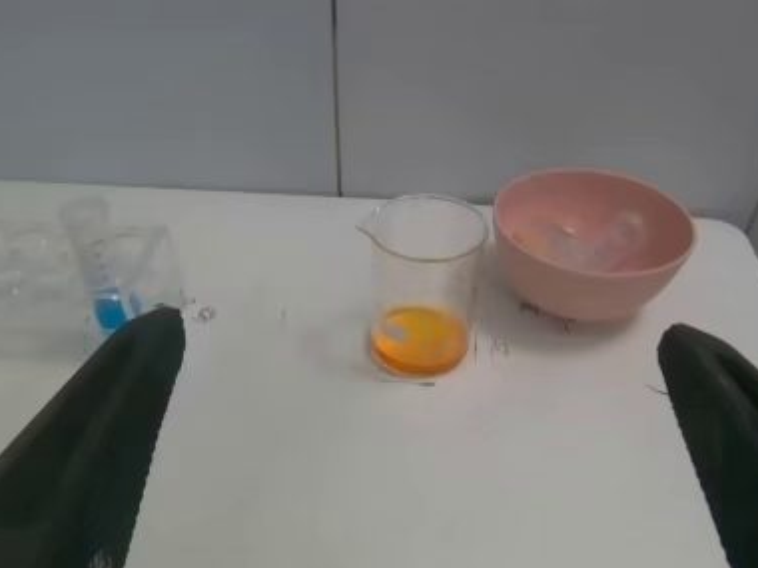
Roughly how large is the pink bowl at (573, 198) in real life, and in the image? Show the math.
Actual span ≈ 14.4 cm
Edge pixels: (497, 245), (693, 245)
Span in pixels = 693 − 497 = 196 px
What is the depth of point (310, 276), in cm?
55.8
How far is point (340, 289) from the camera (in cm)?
54.4
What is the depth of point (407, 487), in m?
0.403
